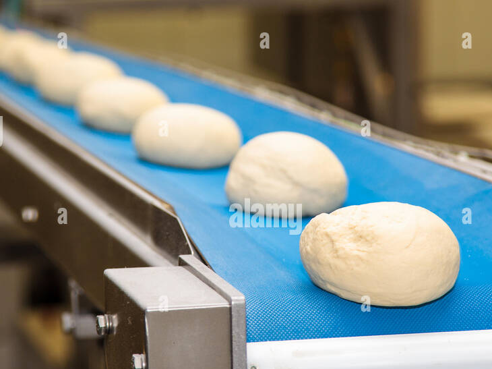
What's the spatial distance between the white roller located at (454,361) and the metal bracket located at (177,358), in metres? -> 0.24
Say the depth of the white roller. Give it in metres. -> 1.22
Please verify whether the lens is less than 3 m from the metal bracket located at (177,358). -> yes
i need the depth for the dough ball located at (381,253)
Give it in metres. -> 1.35
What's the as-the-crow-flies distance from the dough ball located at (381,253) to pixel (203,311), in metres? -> 0.25
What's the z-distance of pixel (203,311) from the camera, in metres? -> 1.17
